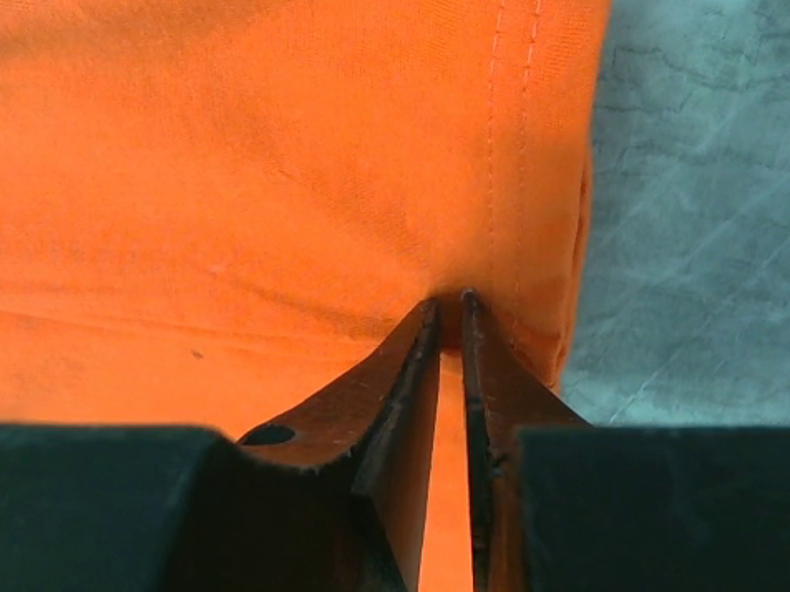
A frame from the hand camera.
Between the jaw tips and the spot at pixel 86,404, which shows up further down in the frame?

The spot at pixel 86,404 is further down in the frame.

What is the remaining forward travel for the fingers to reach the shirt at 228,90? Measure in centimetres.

The shirt at 228,90: 2.2cm.

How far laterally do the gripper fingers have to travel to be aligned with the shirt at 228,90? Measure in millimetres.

Should be 43mm to the left.

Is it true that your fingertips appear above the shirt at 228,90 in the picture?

No.

